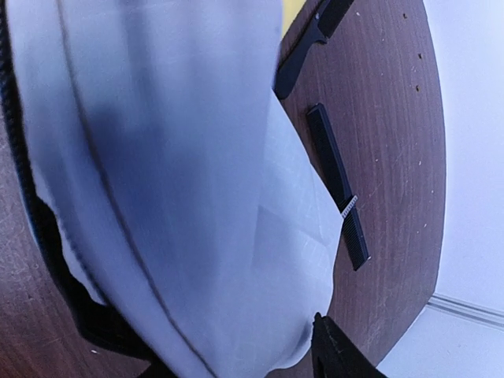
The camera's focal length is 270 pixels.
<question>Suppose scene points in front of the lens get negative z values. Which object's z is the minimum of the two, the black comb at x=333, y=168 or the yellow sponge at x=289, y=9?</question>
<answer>The black comb.</answer>
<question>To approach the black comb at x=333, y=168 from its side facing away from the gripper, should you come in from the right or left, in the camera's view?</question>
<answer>Right.</answer>
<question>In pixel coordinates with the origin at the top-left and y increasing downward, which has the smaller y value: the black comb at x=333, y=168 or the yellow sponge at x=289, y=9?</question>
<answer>The yellow sponge.</answer>
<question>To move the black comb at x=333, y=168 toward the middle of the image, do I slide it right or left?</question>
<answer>Left.</answer>
